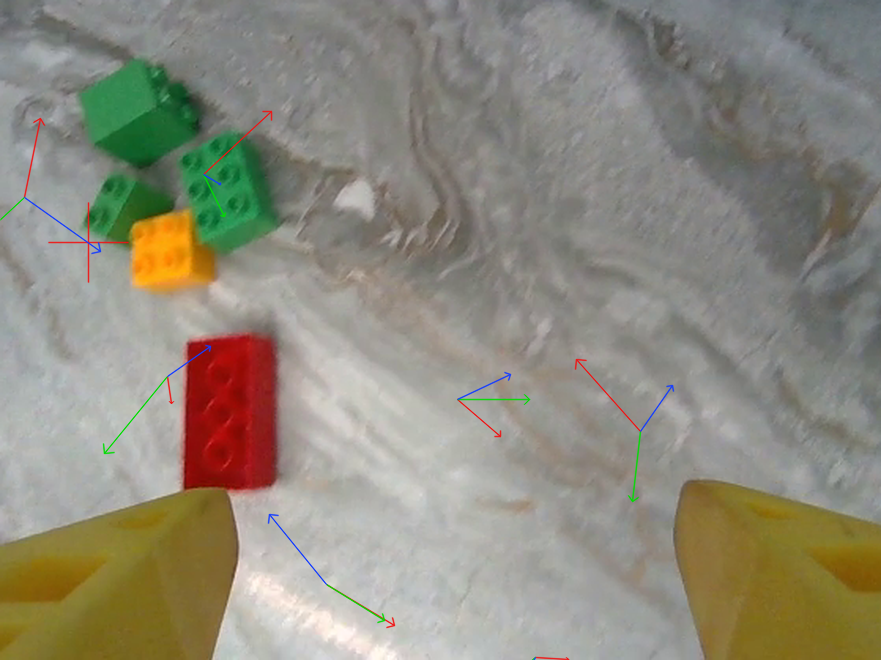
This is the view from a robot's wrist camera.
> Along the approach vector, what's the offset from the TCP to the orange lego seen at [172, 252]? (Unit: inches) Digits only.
7.4
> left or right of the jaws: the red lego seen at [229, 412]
left
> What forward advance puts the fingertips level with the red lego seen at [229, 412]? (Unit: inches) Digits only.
5.5
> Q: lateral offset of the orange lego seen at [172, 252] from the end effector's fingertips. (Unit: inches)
left by 4.9
